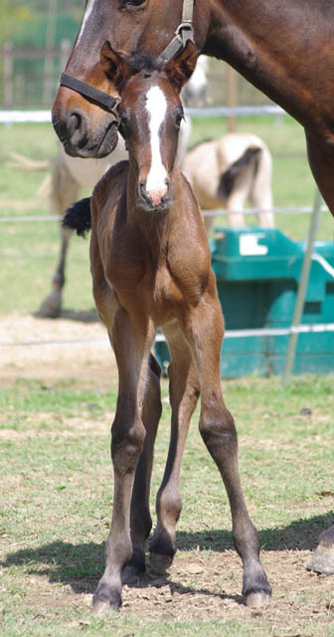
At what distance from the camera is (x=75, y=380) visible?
1376 cm

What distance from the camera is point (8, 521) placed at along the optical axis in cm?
841

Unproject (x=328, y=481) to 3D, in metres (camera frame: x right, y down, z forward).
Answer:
(0.82, 0.82, 9.50)

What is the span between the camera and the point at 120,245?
6.83m

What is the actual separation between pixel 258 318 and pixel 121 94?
7911 millimetres

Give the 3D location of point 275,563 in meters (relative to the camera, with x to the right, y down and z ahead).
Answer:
(0.44, 0.98, 7.52)

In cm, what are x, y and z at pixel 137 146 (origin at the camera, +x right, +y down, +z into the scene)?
(-10, -56, 607)

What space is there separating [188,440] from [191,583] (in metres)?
4.04

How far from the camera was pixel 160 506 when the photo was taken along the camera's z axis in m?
7.32

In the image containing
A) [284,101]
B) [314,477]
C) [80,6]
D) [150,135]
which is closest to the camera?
[150,135]

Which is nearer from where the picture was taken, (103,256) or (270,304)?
(103,256)

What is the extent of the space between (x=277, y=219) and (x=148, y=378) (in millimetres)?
20880

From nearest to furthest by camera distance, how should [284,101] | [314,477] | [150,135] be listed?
[150,135] < [284,101] < [314,477]

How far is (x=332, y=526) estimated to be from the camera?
7.95 metres

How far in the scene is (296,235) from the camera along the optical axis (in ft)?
81.9

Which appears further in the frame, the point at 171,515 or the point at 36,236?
the point at 36,236

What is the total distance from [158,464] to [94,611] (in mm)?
3750

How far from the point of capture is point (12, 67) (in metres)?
65.9

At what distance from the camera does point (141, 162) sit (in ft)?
19.6

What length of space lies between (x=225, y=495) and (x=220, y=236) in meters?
4.88

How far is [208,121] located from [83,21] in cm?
5408

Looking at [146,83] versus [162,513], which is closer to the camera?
[146,83]

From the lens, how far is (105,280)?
7.73 meters
